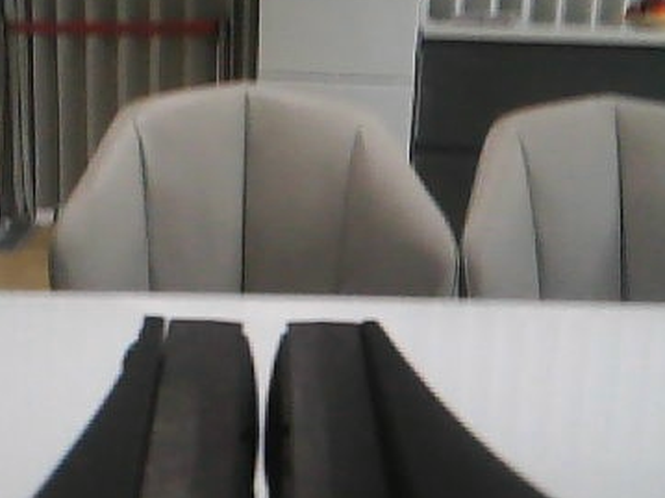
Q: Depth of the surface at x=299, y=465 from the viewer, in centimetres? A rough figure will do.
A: 9 centimetres
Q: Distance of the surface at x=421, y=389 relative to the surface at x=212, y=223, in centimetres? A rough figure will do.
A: 104 centimetres
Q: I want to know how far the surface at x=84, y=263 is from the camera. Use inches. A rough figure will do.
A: 39 inches
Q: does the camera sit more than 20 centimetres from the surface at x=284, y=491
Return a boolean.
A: false
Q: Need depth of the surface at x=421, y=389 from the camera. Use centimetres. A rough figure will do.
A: 10 centimetres
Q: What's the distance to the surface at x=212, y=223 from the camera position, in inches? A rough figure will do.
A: 45 inches
